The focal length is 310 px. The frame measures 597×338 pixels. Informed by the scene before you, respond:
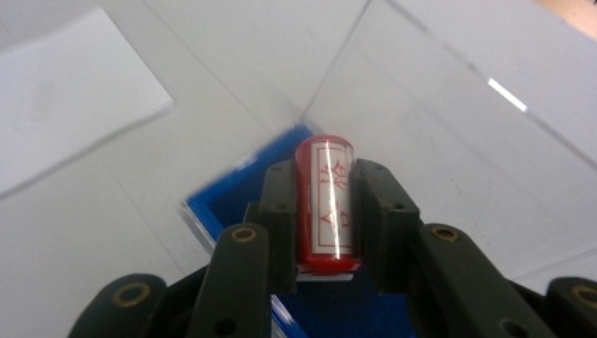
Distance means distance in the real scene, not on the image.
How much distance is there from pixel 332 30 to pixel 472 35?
0.12m

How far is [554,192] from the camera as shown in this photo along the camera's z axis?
209 mm

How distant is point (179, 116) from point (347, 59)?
0.13m

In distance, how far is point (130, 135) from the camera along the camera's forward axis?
19.2cm

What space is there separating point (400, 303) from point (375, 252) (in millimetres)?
95

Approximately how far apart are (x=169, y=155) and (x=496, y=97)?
0.24 metres

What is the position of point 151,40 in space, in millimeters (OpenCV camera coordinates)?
(-109, -95, 226)

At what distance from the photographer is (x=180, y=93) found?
0.686ft

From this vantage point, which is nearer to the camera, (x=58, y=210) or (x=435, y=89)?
(x=58, y=210)

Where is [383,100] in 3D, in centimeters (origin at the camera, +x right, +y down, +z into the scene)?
(6.3, -5.0, 22.5)

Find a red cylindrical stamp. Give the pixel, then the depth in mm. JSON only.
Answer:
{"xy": [324, 204], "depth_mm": 91}

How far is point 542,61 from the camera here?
10.34 inches

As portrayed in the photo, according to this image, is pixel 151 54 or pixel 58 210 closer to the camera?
pixel 58 210

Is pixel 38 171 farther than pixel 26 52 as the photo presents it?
No

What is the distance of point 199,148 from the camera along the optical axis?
19.3 centimetres

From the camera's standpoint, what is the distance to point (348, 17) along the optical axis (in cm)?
25.9

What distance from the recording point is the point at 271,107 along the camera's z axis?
212 mm

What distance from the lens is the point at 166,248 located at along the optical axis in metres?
0.17
